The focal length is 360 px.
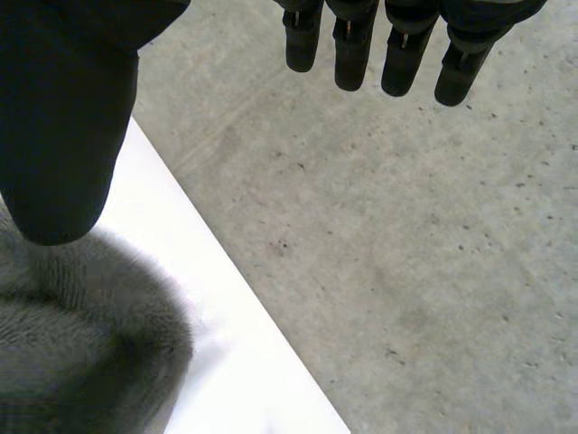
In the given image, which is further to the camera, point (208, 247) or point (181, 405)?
point (208, 247)

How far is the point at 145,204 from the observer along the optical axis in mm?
409

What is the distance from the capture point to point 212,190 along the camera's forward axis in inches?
21.70

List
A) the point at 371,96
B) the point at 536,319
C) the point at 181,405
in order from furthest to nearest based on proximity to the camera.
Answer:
the point at 371,96, the point at 536,319, the point at 181,405

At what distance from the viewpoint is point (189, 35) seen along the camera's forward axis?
1.925 ft

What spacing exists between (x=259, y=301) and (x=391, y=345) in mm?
190

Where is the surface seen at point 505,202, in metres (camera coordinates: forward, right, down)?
(0.450, 0.280, -0.014)

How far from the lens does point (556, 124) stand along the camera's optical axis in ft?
1.456

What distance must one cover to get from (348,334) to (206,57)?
1.570ft

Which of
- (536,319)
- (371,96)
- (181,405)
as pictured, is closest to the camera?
(181,405)

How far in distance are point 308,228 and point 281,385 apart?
21.0cm

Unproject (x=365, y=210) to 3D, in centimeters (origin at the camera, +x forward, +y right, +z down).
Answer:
(49.2, 11.0, -0.5)

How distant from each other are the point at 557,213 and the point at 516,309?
12.9 centimetres

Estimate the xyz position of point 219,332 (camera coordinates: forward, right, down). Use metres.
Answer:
(0.353, -0.067, 0.118)

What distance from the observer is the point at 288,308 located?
0.506 m

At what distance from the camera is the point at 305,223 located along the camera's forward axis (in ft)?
1.676

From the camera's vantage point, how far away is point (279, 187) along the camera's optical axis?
1.724 feet

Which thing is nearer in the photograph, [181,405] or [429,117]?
[181,405]

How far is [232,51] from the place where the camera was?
56.4cm

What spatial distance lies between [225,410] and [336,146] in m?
0.362

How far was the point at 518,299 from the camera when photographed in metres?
0.437

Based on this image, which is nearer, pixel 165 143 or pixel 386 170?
pixel 386 170

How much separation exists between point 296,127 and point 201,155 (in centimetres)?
15.6
